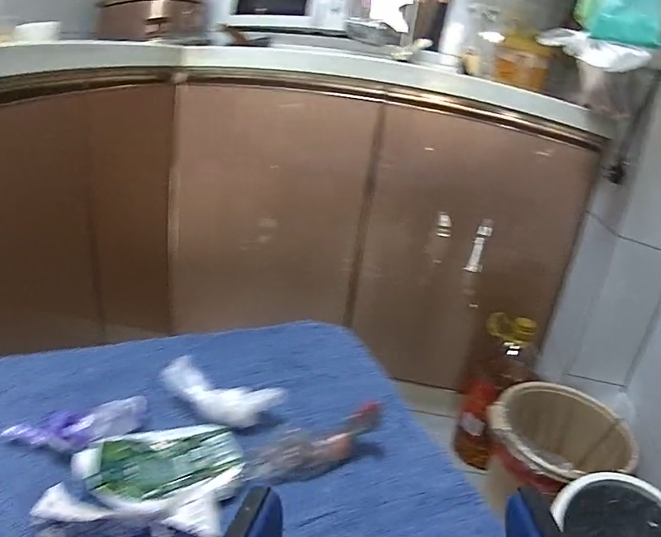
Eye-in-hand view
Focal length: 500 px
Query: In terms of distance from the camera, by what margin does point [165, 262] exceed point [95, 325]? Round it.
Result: 26cm
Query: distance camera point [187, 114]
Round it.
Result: 103cm
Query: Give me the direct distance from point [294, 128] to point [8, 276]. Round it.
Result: 62cm
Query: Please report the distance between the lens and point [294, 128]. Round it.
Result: 100cm
